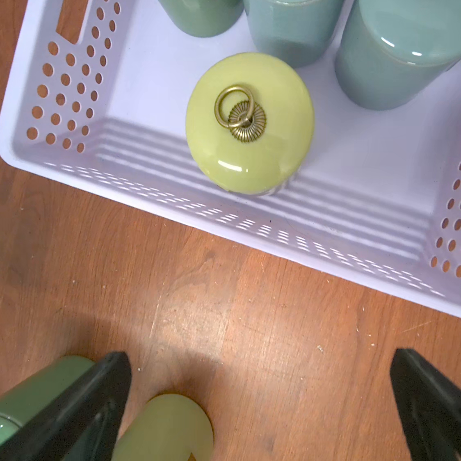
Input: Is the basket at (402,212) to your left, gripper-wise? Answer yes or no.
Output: No.
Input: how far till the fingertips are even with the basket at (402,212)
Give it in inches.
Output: 5.9
